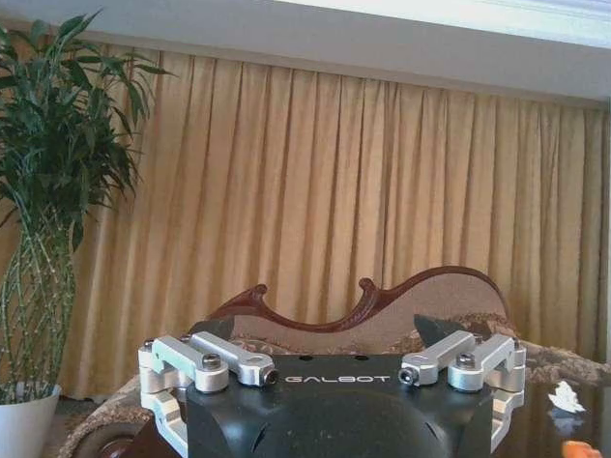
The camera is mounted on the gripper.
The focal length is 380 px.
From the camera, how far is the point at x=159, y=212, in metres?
Roughly 2.45 m from the viewpoint.
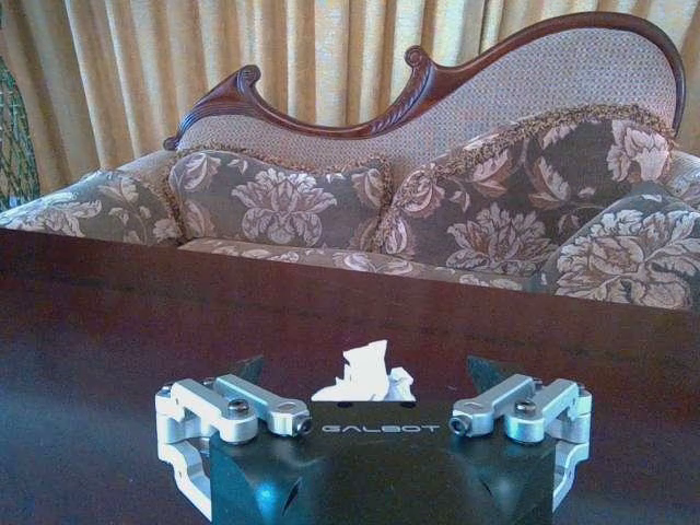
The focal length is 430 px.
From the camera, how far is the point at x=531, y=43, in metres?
Roughly 1.26 m from the viewpoint.
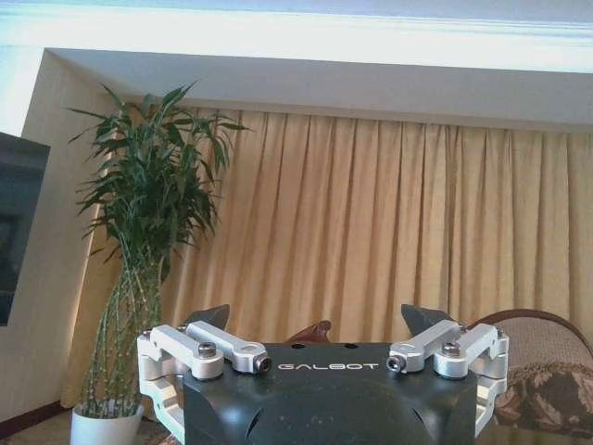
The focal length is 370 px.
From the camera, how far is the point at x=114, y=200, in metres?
Roughly 1.94 m from the viewpoint.
